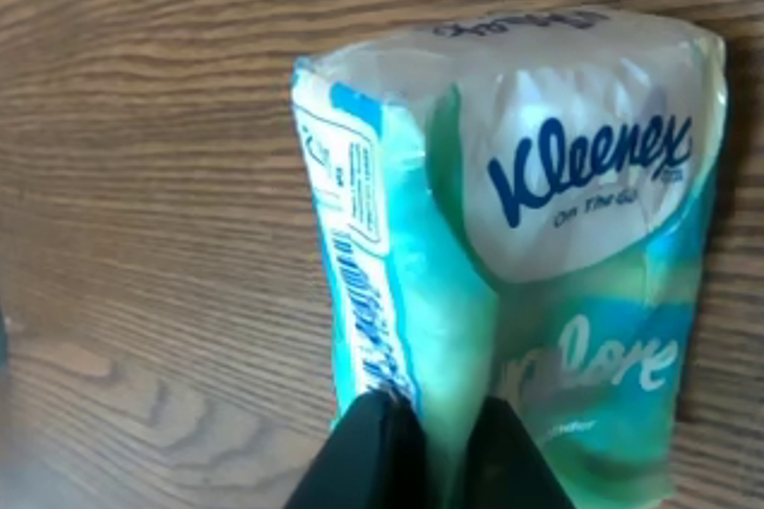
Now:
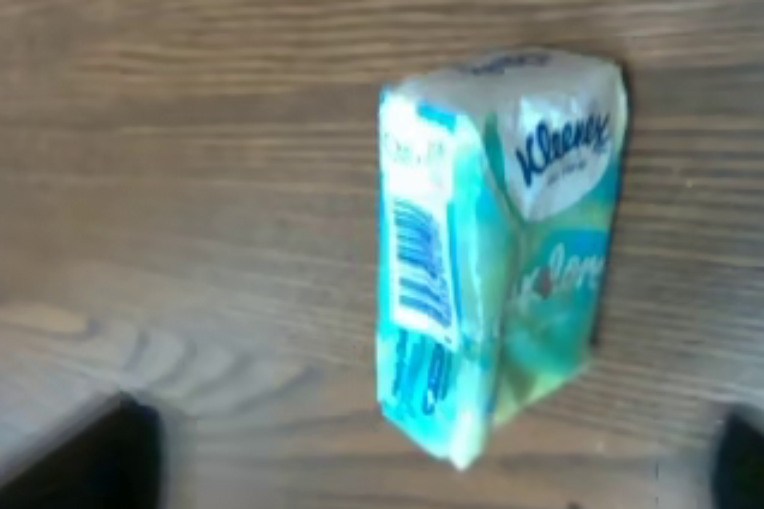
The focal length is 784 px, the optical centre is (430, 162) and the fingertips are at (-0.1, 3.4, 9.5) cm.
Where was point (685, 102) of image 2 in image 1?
out of view
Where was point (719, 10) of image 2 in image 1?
out of view
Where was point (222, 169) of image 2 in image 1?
[232, 195]
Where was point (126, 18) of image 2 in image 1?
[126, 13]
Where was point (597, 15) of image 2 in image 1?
out of view
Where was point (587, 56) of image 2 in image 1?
[672, 18]
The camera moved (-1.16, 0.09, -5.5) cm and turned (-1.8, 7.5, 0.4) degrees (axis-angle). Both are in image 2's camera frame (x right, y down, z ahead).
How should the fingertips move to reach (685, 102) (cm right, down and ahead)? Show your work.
Same point in image 1: out of view, so can't triangulate
Depth: about 15.7 cm
Right of the camera = (x - centre x) * depth / focal length = (685 - 430) * 15.7 / 784 = 5.1 cm
Down from the camera = (y - centre y) * depth / focal length = (102 - 162) * 15.7 / 784 = -1.2 cm
From the fingertips = (right, down, depth) - fingertips = (5.1, -1.2, 15.7) - (-0.1, 3.4, 9.5) = (5.2, -4.6, 6.2) cm
If I closed now, would that point be between the fingertips? no
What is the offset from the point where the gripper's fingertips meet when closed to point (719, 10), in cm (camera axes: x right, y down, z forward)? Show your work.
Same point in image 1: out of view, so can't triangulate
Depth: about 14.7 cm
Right of the camera = (x - centre x) * depth / focal length = (719 - 430) * 14.7 / 784 = 5.4 cm
Down from the camera = (y - centre y) * depth / focal length = (10 - 162) * 14.7 / 784 = -2.9 cm
From the fingertips = (right, down, depth) - fingertips = (5.4, -2.9, 14.7) - (-0.1, 3.4, 9.5) = (5.5, -6.3, 5.2) cm
If I closed now, would that point be between the fingertips? no
